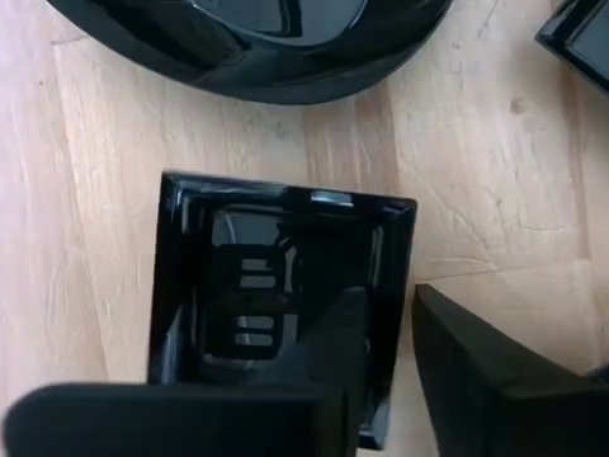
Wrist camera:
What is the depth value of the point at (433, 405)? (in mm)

83 mm

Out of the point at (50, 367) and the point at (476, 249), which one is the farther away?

the point at (50, 367)

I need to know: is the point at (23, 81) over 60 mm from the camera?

yes

